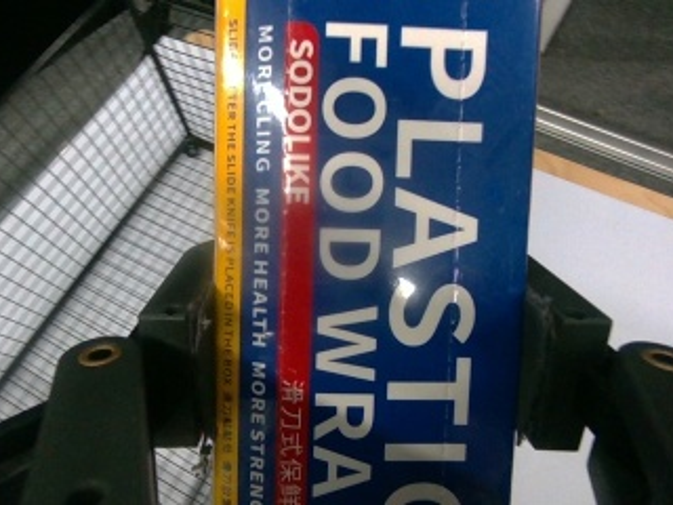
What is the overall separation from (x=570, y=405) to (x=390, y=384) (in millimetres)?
26

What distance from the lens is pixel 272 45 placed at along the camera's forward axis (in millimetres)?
67

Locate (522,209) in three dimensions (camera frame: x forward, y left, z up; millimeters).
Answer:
(71, -28, 6)

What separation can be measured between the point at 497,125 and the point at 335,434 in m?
0.053

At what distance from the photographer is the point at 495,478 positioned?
73 mm

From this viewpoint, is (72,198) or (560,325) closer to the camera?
(560,325)

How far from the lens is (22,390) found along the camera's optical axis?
33.8cm

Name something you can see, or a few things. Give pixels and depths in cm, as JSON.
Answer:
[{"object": "box", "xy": [385, 253], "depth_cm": 6.9}, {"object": "basket", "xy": [38, 243], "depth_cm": 38.7}]

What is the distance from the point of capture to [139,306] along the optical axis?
1.200ft

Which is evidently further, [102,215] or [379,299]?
[102,215]

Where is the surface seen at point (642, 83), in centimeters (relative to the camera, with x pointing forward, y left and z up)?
(123.8, -79.3, 44.1)

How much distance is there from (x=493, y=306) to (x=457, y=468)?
2.6cm

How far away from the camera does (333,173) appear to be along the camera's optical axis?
68 millimetres

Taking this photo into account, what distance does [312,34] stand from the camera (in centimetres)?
6.7

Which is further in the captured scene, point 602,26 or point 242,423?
point 602,26

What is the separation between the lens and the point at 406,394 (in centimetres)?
7.0

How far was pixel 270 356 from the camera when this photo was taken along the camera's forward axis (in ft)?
0.226
